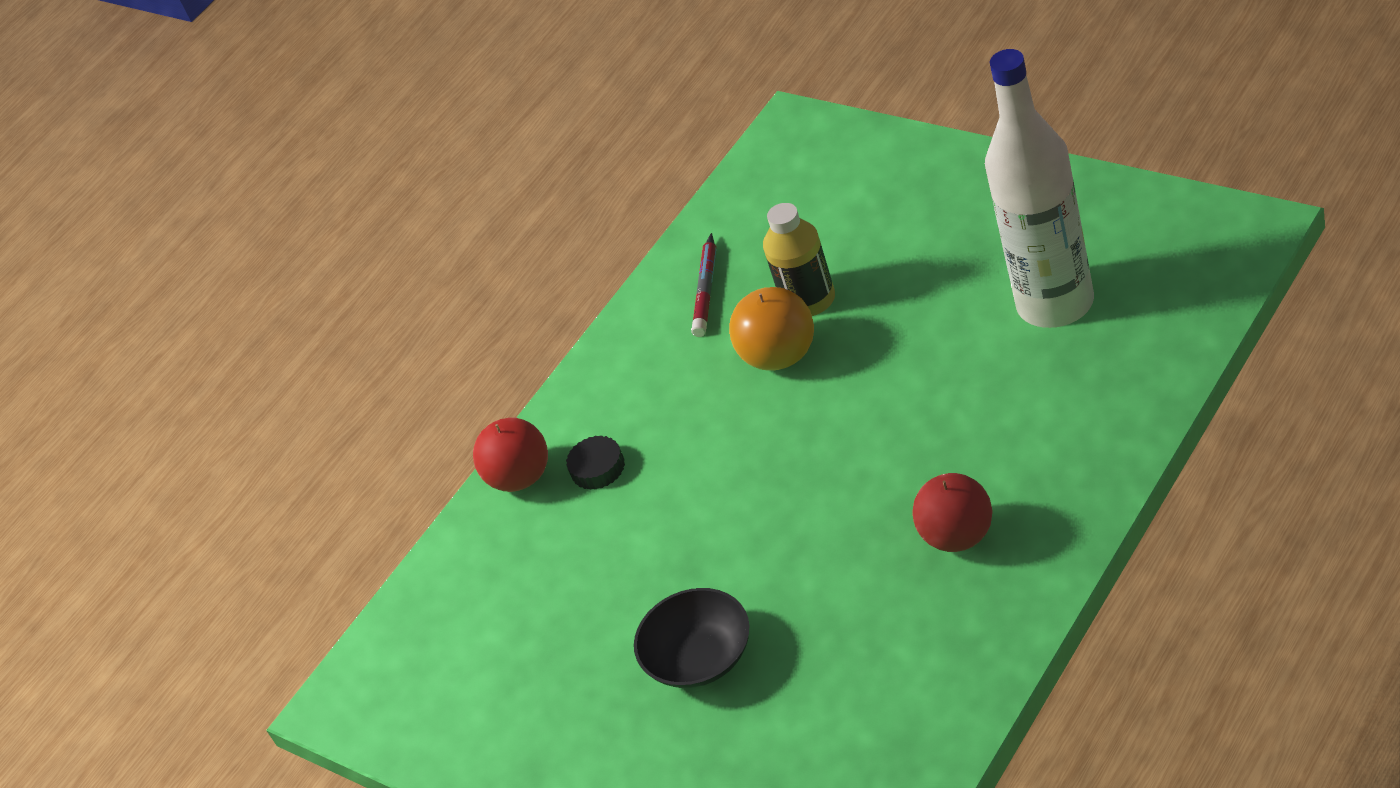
Is the bottle at pixel (1035, 205) less than 4 meters out from the lens?
Options: Yes | No
-> Yes
Find the depth of the marker at pixel (704, 288).
Options: 2.3 meters | 1.6 meters
-> 2.3 meters
Please verify whether the lens is less than 1 meter from the surface at (1043, 615).
Options: Yes | No
-> No
